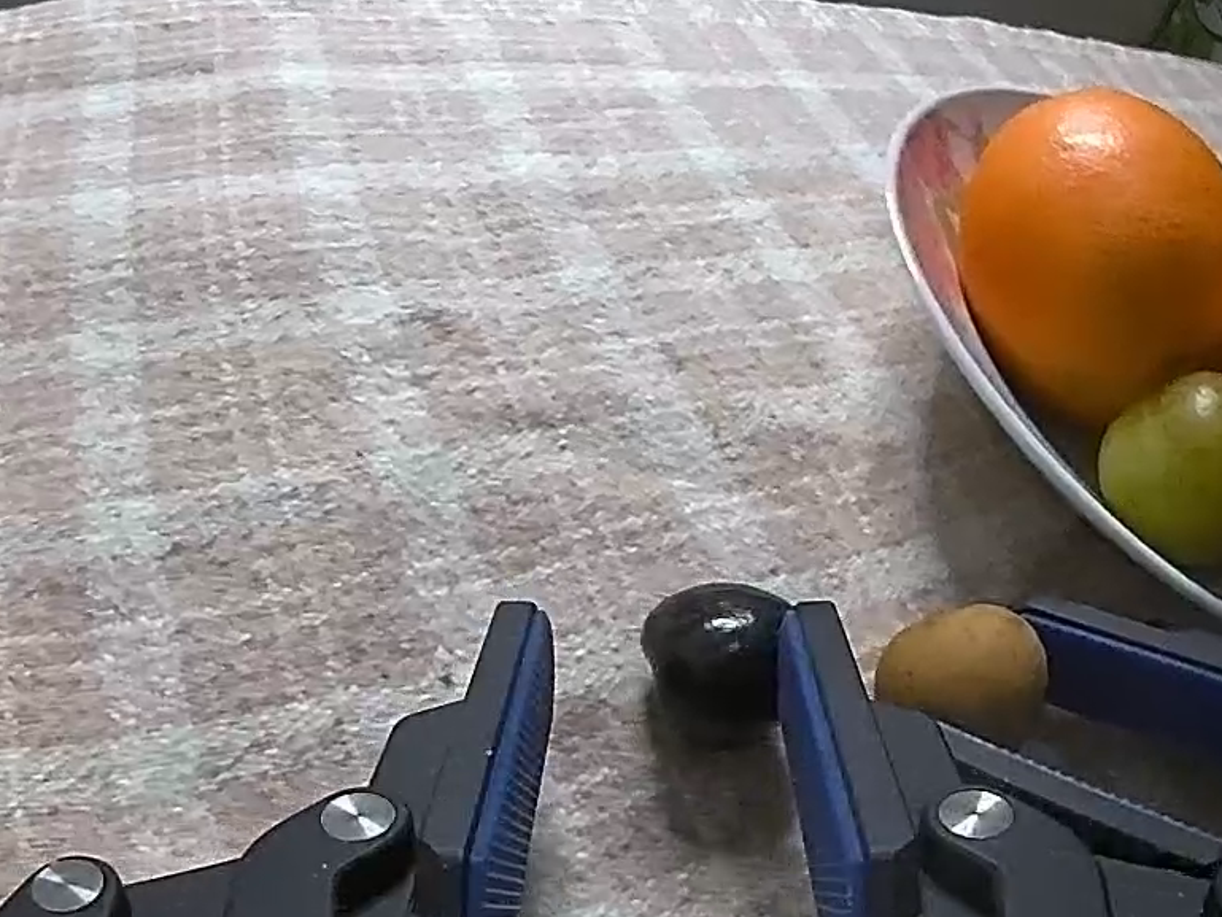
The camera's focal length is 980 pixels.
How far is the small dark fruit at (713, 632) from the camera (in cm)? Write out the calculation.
Actual size ~ 1.8 cm
Edges: (702, 717), (720, 583)
Size in the image = sqrt((720 - 702)**2 + (717 - 583)**2) = 135 px
Depth = focal length * actual size / size in the image = 980 * 1.8 / 135 = 13.1 cm
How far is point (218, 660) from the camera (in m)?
0.124
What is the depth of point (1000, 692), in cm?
13.2
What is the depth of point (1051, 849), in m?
0.072
